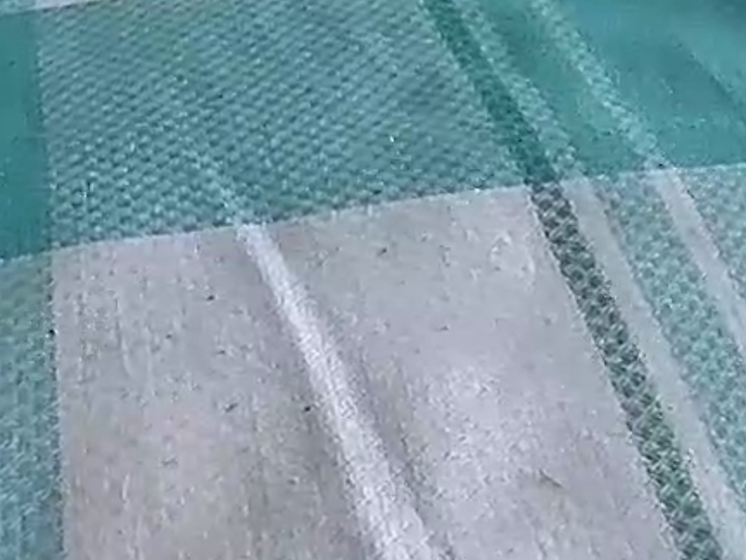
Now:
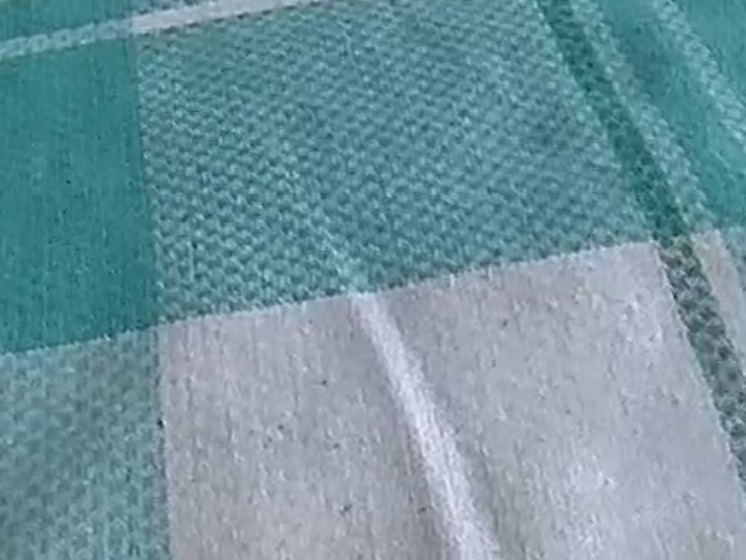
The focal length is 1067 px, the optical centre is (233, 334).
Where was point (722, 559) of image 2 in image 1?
[599, 458]
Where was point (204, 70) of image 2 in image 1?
[100, 40]
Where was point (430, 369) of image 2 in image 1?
[312, 288]
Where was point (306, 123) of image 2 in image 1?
[197, 85]
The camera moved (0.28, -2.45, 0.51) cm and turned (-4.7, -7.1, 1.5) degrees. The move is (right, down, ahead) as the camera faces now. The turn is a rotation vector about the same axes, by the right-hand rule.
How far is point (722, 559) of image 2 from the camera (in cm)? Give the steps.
Same point in image 1: (599, 458)
Lens distortion: too large to triangulate
Estimated depth ~ 12.2 cm
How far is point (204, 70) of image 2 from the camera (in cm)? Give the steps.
Same point in image 1: (100, 40)
Lens distortion: too large to triangulate
Estimated depth ~ 19.0 cm
